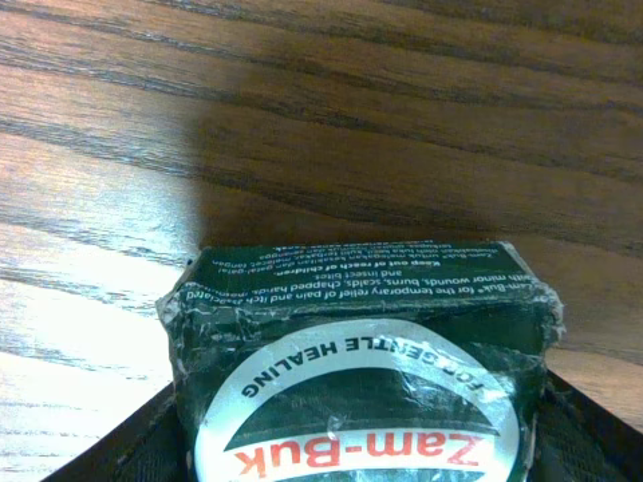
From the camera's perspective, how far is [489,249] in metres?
0.080

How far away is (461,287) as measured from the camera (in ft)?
0.228

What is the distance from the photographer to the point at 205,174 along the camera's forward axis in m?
0.083

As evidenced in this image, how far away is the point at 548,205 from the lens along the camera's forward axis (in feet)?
0.281

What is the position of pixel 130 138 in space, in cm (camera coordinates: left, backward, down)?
(3.5, -8.1, -1.9)

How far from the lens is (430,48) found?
0.249 feet

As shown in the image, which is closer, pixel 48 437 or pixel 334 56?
pixel 334 56

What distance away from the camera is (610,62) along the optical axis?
0.251 feet

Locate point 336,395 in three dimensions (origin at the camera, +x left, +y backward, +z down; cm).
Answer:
(-0.3, -6.7, 2.4)

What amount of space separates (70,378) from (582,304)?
11.5 cm

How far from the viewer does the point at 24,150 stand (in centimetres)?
8.2

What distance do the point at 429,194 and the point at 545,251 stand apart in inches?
1.13

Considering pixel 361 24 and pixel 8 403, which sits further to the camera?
pixel 8 403

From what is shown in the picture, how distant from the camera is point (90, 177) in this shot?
3.28 inches

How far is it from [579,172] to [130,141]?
3.40 inches

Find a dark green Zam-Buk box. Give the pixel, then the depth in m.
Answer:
(355, 334), 0.066 m

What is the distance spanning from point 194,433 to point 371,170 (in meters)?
0.055
